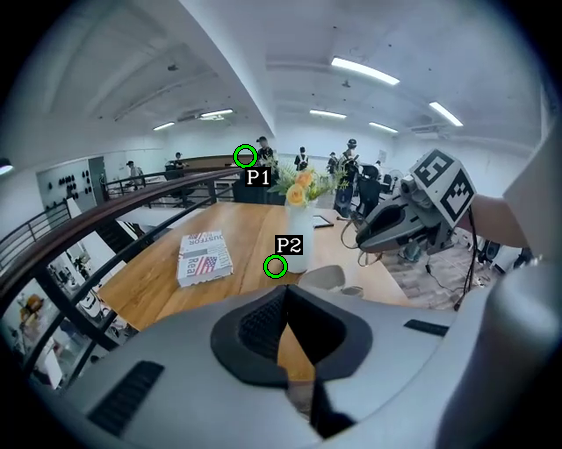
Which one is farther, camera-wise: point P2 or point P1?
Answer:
Point P1.
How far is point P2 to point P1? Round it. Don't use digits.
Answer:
Six hundred eleven centimetres.
